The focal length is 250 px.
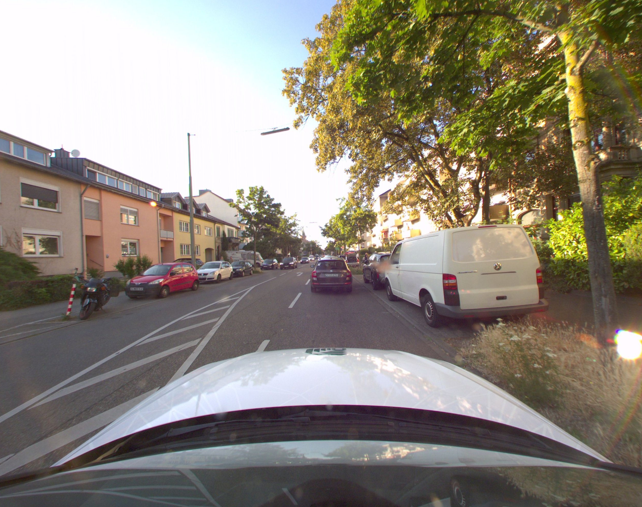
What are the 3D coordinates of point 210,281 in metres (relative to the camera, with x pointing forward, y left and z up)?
(16.65, 7.34, -1.82)

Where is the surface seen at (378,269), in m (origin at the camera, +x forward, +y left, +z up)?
(10.26, -2.36, -0.63)

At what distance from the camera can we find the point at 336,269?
9597 millimetres

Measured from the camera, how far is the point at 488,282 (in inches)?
171

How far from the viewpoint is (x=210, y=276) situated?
1640 centimetres

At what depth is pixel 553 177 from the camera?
10498 mm

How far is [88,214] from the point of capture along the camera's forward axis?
2006 cm

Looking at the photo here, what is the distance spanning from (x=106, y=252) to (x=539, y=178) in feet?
95.6

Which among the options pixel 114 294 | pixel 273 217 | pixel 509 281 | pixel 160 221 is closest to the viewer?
pixel 509 281

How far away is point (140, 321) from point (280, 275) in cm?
1414

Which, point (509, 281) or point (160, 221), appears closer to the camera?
point (509, 281)

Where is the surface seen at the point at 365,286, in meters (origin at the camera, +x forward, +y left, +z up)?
(12.19, -2.16, -1.60)

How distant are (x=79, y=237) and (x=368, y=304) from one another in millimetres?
22925

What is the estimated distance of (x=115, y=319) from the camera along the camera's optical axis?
23.7 feet

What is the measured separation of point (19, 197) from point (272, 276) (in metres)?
16.2

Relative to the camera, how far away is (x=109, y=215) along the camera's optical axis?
21628mm

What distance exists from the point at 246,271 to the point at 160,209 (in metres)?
14.6

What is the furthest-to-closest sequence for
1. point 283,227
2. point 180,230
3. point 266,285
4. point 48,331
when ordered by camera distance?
point 283,227 → point 180,230 → point 266,285 → point 48,331

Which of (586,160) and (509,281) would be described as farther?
(509,281)

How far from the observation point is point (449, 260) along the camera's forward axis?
4491mm

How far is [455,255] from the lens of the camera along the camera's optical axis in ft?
14.8

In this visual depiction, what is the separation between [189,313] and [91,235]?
19480 mm

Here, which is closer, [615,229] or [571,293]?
[615,229]
